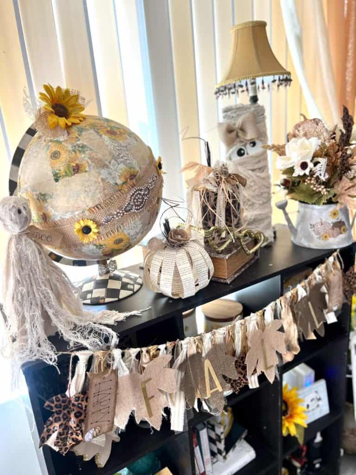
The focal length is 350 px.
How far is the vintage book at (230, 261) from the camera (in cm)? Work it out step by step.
Endpoints: (212, 263), (259, 251)
Physical size ≈ 13.1 cm
Size in the image = √((259 − 212)² + (263 − 251)²) = 49 px
Distance = focal length × physical size / size in the image = 350 × 13.1 / 49 = 93.6 cm
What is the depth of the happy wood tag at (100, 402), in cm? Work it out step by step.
Endpoints: (104, 372), (98, 435)
Physical size ≈ 13.9 cm
Size in the image = √((104 − 98)² + (435 − 372)²) = 63 px
Distance = focal length × physical size / size in the image = 350 × 13.9 / 63 = 77.2 cm
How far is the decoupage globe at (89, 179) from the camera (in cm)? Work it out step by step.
Endpoints: (16, 189), (162, 189)
Physical size ≈ 30.2 cm
Size in the image = 162 − 16 = 146 px
Distance = focal length × physical size / size in the image = 350 × 30.2 / 146 = 72.4 cm
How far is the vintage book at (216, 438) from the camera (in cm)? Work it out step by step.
Endpoints: (213, 415), (219, 460)
Physical size ≈ 15.4 cm
Size in the image = √((219 − 213)² + (460 − 415)²) = 45 px
Distance = focal length × physical size / size in the image = 350 × 15.4 / 45 = 119.8 cm
